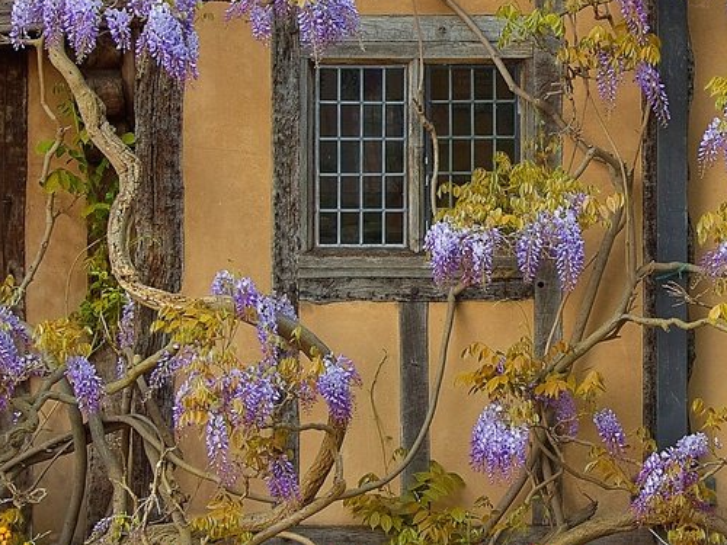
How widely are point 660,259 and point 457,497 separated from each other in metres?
1.35

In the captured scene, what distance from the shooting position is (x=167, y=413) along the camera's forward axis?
26.9ft

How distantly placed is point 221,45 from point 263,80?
23cm

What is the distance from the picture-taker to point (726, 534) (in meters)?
7.69

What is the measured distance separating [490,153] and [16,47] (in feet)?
6.74

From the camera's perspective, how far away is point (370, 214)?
8081 mm

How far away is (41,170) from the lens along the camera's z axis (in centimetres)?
846

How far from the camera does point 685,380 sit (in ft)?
25.5

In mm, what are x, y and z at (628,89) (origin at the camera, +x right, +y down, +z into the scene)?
(1144, -791, 7891)

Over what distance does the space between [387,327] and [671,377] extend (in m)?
1.23

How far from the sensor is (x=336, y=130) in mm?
8102

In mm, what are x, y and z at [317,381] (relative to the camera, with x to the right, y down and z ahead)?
(-178, 429, 7348)

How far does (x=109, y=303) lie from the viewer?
829 centimetres

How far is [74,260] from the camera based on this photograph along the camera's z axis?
27.9 feet

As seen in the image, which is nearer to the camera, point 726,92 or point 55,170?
point 726,92

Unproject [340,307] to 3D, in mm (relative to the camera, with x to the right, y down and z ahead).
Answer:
(-95, 150, 8015)

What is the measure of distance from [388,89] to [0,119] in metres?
1.79

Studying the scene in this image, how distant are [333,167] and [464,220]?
93 cm

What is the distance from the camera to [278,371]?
729 cm
